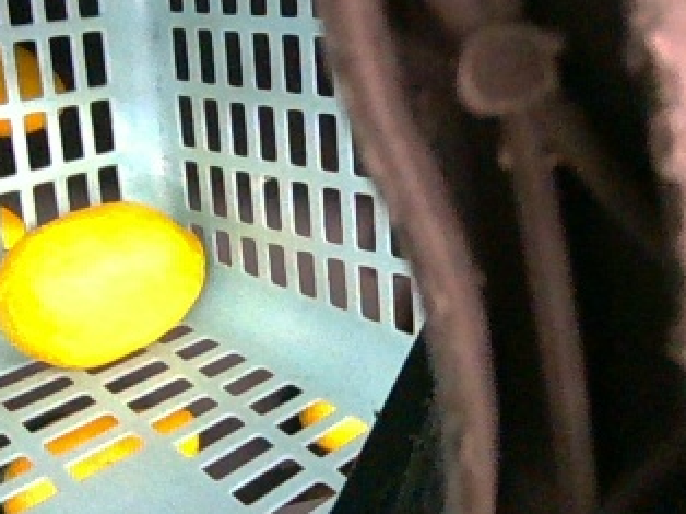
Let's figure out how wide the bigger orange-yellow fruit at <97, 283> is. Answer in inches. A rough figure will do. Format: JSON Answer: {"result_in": 3}
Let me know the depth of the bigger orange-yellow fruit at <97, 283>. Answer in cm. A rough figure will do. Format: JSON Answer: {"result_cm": 32}
